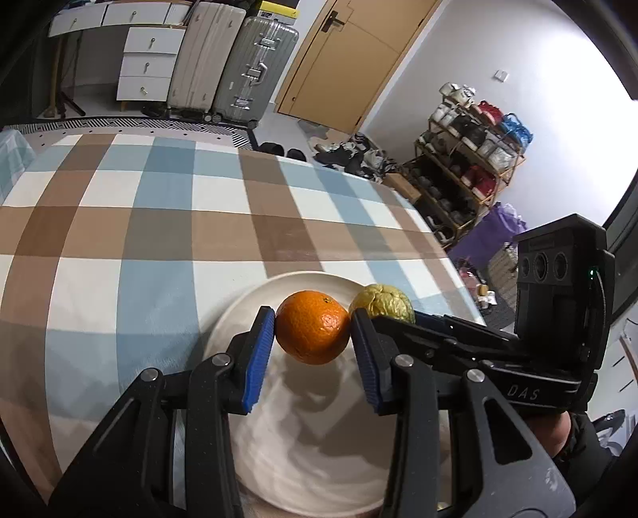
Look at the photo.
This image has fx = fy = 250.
Prompt: Need depth of the spot at (x=178, y=301) from the camera.
A: 16 centimetres
B: 8 centimetres
C: 4 centimetres
Response: A

Prompt: Need depth of the spot at (x=300, y=284) from the camera.
A: 58 centimetres
B: 20 centimetres
C: 34 centimetres
D: 99 centimetres
Response: B

Prompt: Need depth of the spot at (x=439, y=378) from the camera.
A: 7 centimetres
B: 12 centimetres
C: 22 centimetres
Response: A

Prompt: Need depth of the spot at (x=183, y=72) from the camera.
A: 96 centimetres
B: 238 centimetres
C: 373 centimetres
D: 151 centimetres
Response: A

